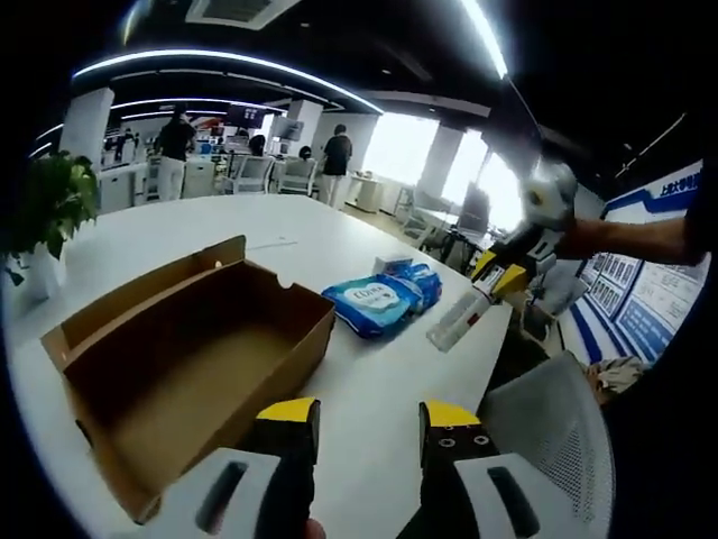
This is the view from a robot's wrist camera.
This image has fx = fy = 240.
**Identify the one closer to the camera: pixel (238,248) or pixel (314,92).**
Pixel (238,248).

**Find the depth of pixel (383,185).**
Approximately 4.16 m.

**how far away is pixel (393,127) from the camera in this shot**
Approximately 3.96 m.

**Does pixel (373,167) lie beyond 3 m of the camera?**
Yes.

